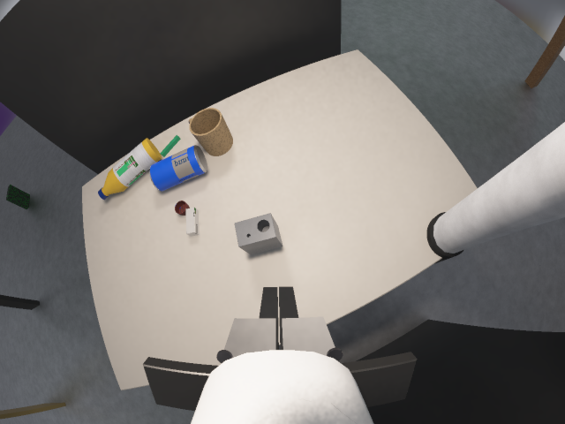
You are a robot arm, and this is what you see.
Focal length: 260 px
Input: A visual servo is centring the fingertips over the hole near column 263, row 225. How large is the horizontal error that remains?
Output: approximately 0.132 m
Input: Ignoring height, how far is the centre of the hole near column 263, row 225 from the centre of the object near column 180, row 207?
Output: approximately 0.207 m
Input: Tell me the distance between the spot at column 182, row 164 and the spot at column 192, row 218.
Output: approximately 0.116 m
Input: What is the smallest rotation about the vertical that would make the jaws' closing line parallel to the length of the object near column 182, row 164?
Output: approximately 17°
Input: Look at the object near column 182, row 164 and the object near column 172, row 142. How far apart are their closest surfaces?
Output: approximately 0.048 m
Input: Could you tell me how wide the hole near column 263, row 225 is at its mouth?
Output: approximately 0.021 m
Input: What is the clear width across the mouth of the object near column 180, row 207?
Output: approximately 0.028 m
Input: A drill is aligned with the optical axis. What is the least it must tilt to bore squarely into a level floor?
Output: approximately 21°
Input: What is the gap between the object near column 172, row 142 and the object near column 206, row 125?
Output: approximately 0.060 m
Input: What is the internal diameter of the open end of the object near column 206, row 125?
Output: approximately 0.067 m
